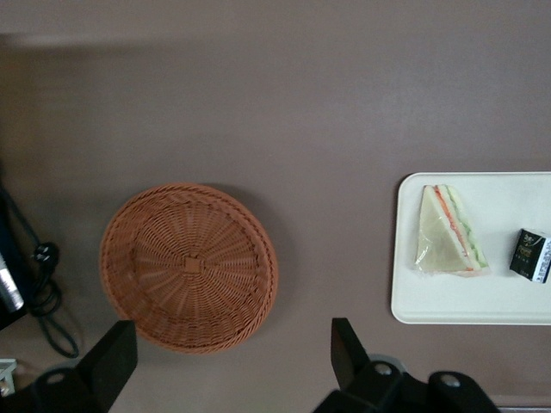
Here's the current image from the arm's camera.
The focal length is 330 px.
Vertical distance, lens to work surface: 55.4 cm
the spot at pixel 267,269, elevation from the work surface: 5.4 cm
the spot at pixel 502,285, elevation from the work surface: 0.0 cm
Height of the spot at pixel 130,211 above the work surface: 4.8 cm
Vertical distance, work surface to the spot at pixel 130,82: 0.0 cm
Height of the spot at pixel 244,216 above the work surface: 5.6 cm
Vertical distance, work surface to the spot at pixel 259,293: 3.5 cm
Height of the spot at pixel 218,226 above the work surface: 1.7 cm
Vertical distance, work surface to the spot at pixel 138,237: 1.6 cm
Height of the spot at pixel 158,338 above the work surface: 4.9 cm
